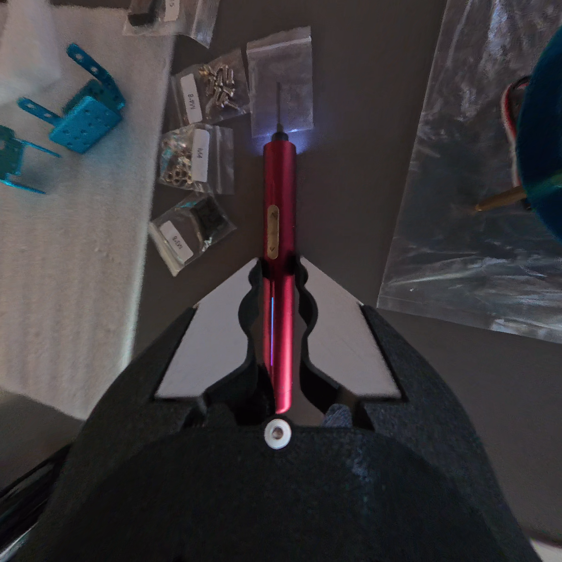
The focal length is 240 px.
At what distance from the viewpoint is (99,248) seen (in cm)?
18.3

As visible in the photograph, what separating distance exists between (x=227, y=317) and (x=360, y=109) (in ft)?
0.474

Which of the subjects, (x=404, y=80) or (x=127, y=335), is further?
(x=127, y=335)

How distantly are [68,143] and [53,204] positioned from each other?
0.173 feet

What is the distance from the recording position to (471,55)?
12.7 centimetres

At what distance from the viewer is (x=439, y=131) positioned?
13.3 centimetres

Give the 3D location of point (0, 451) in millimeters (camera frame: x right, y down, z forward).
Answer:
(-277, 169, 233)

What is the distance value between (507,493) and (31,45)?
41.7cm

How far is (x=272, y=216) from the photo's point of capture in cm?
13.6

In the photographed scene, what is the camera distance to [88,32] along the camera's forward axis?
0.551 feet

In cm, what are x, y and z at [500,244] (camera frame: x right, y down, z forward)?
(12.2, -2.0, 13.1)

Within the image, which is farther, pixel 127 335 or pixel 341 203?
pixel 127 335

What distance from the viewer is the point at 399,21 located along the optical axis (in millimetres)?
133

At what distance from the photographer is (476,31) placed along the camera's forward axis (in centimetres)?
12.6

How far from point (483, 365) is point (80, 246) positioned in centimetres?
29.1

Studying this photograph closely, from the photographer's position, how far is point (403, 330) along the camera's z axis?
0.146 metres

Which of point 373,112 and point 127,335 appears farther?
point 127,335

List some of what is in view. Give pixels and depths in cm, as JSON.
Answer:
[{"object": "white foam sheet", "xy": [61, 243], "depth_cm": 19.0}, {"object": "red electric screwdriver", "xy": [278, 194], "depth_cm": 13.5}]
